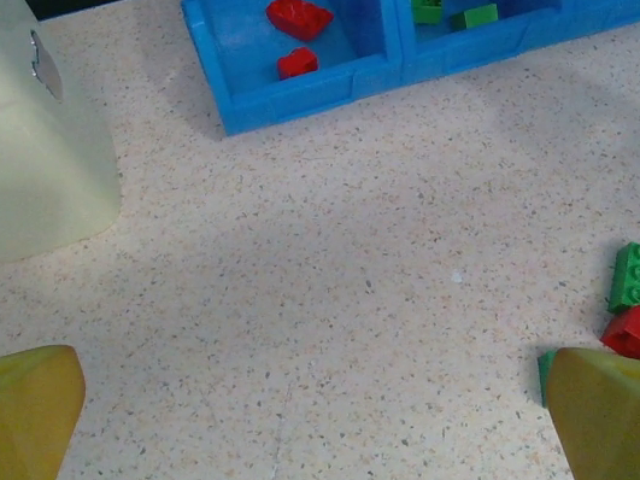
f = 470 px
Query: If a horizontal line sweeps down the photo from its top edge, which would it touch first, the red lego at pixel <293, 15> or the small red plastic brick at pixel <638, 334>?
Result: The red lego.
Query: To tow the red lego at pixel <293, 15> over to the small red plastic brick at pixel <638, 334>, which way should the robot drag it, right or left?
Result: Right.
Query: Suppose a light puff of air blows the red lego at pixel <293, 15> slightly toward the camera's left. Do the red lego at pixel <293, 15> and the small red plastic brick at pixel <638, 334> end up further apart or closer together?
Result: Further apart.
Query: If y counts upward from the bottom of the image, does max(y of the red lego at pixel <293, 15>, y of the small red plastic brick at pixel <638, 334>) equal the y of the red lego at pixel <293, 15>?
Result: Yes.
